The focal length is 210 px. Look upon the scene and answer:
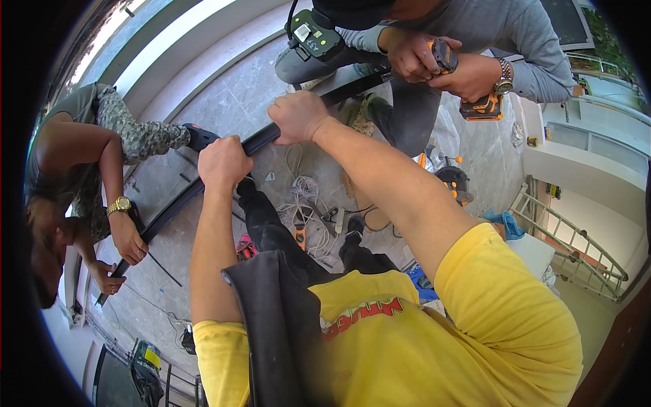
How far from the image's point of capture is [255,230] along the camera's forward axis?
0.71 meters

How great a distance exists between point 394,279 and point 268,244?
391 millimetres

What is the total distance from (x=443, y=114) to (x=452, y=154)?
0.30 m

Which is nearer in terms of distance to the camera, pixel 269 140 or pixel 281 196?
pixel 269 140

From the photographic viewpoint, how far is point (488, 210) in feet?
5.59

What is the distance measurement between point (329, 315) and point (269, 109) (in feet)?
1.31

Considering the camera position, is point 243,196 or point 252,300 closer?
point 252,300

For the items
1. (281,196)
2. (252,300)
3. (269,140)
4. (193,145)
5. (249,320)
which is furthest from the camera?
(281,196)

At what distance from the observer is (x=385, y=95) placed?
1.01m

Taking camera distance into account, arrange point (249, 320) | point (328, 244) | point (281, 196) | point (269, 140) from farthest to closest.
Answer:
point (328, 244) → point (281, 196) → point (269, 140) → point (249, 320)

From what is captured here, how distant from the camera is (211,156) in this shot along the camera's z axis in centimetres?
29.8

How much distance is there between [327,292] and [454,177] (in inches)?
31.68

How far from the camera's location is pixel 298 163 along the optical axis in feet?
3.31

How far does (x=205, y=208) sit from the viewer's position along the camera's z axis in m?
0.28

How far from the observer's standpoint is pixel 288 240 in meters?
0.67

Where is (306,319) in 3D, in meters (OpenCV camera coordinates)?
(-0.045, 0.134, 0.220)

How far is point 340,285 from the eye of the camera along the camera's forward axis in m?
0.49

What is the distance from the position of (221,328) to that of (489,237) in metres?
0.32

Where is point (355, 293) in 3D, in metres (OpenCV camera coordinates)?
(0.028, 0.204, 0.465)

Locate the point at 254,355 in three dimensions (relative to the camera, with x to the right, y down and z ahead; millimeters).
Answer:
(-82, 138, 143)

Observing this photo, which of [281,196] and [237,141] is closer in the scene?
[237,141]

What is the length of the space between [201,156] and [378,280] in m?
0.51

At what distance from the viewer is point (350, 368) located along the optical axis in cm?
17.4
